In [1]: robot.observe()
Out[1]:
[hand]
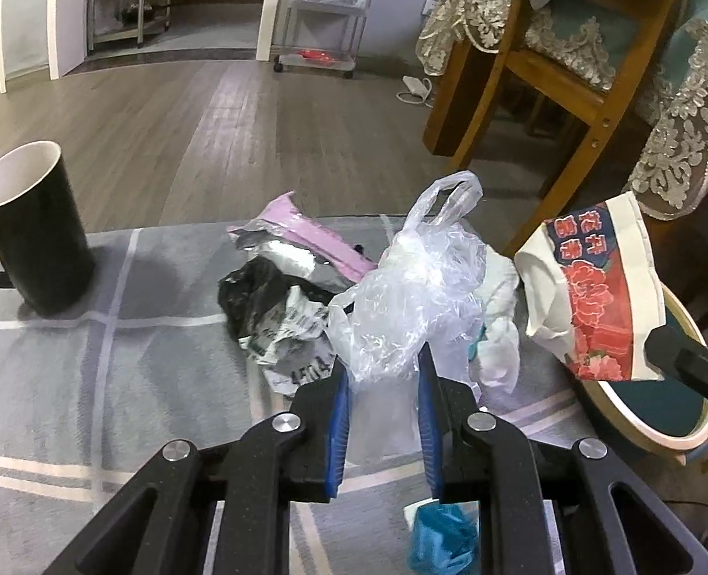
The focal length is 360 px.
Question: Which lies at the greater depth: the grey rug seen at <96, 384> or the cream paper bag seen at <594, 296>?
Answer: It's the grey rug.

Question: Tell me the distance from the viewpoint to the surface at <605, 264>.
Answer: It's roughly 0.147m from the lens.

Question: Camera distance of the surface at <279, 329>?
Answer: Depth: 0.213m.

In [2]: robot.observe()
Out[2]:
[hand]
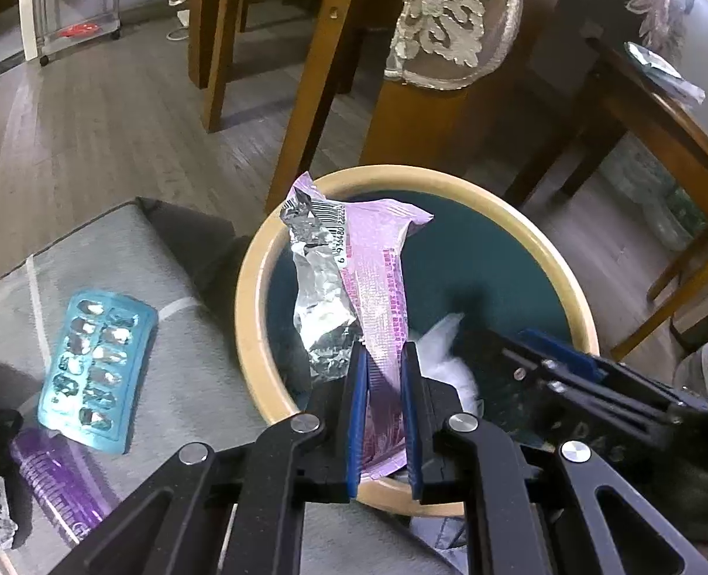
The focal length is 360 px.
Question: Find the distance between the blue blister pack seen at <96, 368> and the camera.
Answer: That's 0.171m.

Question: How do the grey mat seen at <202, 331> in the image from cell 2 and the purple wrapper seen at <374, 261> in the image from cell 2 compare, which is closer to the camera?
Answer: Pretty sure it's the purple wrapper.

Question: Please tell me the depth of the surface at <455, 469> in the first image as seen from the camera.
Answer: Depth: 0.066m.

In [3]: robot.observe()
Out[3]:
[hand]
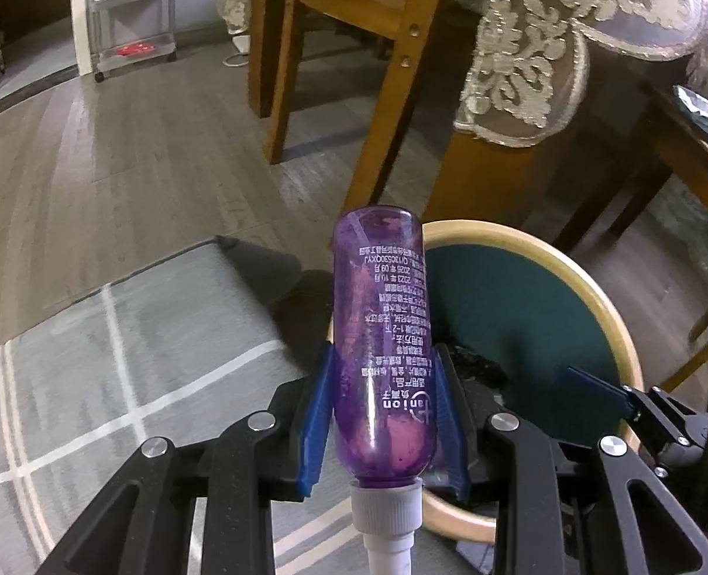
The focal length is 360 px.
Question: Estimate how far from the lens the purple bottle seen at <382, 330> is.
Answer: The purple bottle seen at <382, 330> sits about 0.104m away.

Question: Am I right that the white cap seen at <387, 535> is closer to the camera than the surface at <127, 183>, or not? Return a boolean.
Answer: true

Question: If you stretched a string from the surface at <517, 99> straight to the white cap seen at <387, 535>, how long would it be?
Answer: Close to 0.332m.

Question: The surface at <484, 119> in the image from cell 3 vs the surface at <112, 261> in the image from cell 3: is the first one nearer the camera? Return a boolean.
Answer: true

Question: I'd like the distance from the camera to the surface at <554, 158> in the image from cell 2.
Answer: It's 0.522m away.

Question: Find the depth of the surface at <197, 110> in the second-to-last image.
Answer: 0.698m or so.

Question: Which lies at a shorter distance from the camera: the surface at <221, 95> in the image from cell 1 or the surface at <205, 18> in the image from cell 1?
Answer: The surface at <221, 95> in the image from cell 1 is nearer the lens.

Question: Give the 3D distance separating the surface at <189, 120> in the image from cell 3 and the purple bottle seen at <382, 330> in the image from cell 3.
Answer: Roughly 0.941m.

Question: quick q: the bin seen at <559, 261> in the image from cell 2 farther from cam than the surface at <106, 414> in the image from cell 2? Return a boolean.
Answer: true

